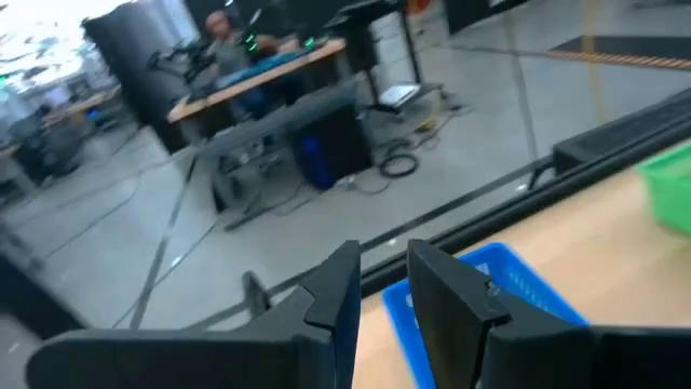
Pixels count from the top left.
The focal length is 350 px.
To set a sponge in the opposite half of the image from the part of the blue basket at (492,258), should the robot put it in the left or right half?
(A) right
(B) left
(B)
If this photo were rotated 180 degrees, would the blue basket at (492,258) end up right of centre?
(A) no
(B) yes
(A)
